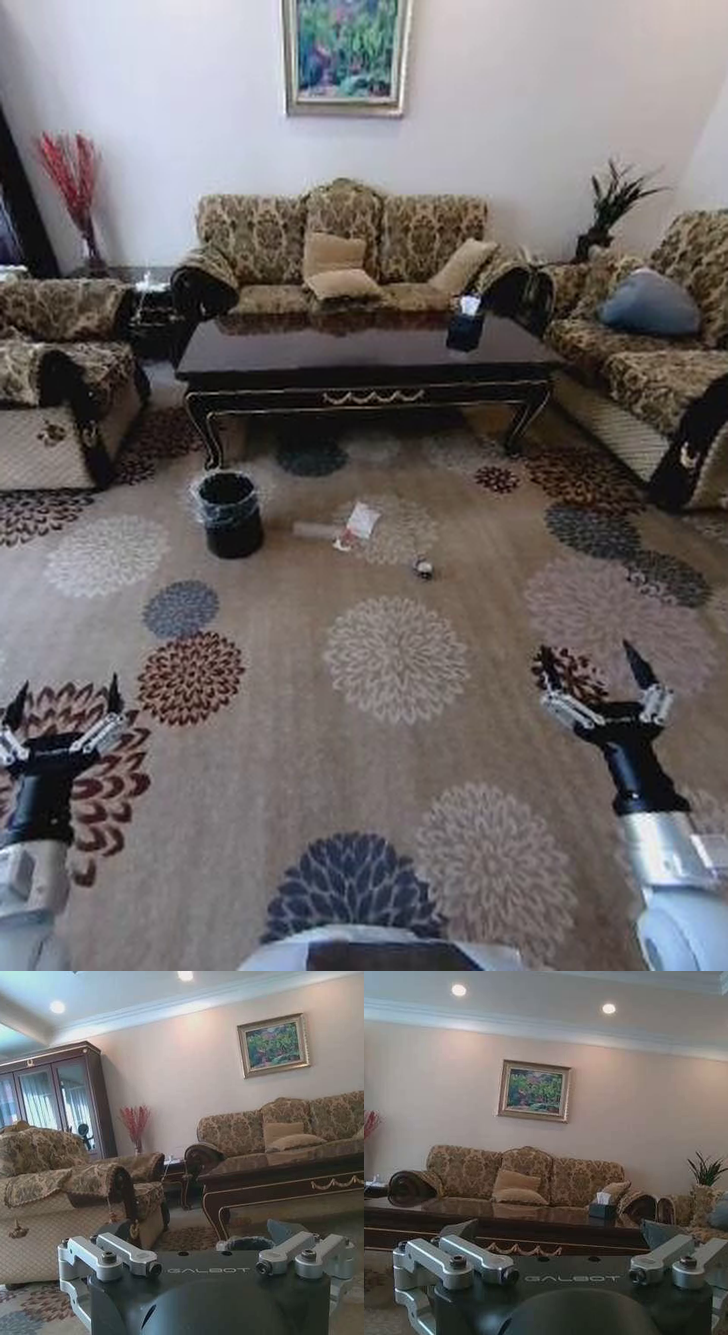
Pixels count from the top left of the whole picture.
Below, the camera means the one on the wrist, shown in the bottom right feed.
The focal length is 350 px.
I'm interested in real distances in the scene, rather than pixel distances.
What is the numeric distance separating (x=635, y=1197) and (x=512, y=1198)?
1043 mm

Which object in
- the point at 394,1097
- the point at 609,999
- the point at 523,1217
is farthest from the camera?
the point at 394,1097

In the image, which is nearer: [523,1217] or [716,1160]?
[523,1217]

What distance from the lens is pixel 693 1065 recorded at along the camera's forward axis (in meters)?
4.097

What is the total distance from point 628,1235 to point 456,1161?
221.4 cm

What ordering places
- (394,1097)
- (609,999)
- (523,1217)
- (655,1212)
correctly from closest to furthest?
(523,1217)
(655,1212)
(609,999)
(394,1097)

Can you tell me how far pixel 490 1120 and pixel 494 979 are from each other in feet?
4.686

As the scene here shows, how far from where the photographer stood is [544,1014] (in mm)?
3797

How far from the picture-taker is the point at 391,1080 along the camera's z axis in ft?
12.364

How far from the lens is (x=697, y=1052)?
411.2 cm

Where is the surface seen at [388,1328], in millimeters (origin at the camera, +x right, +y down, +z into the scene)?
(-698, 777, 1519)

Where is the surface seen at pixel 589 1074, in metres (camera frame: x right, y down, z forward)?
(0.504, -0.912, 3.972)

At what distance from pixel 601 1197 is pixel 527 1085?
2103mm

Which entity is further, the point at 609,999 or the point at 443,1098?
the point at 443,1098

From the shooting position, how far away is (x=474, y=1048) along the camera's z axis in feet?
12.716

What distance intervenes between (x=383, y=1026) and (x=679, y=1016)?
3236 mm

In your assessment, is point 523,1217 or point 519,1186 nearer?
point 523,1217

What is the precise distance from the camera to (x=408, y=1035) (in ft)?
12.533

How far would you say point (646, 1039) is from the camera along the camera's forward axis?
13.273 ft

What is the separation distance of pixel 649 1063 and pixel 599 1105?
31.86 inches

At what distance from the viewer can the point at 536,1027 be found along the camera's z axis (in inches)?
154.89

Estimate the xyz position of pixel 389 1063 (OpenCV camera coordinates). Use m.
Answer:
(-1.741, -0.993, 3.779)

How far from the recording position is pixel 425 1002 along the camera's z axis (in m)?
3.748
